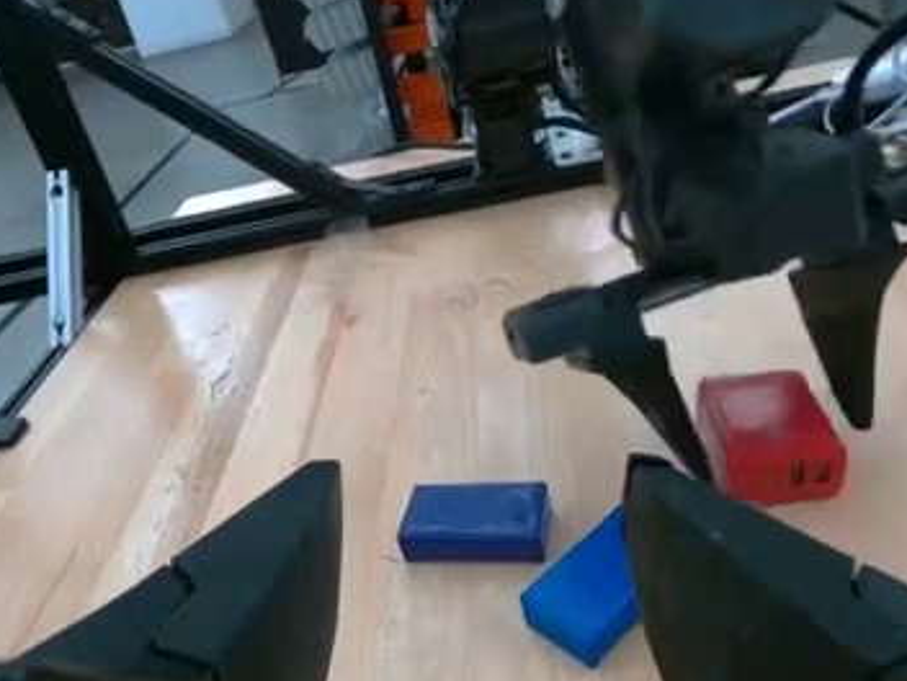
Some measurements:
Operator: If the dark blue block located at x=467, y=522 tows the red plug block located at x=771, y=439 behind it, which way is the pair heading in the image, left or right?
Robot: left
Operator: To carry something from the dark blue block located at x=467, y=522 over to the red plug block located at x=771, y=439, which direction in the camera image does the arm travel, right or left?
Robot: right
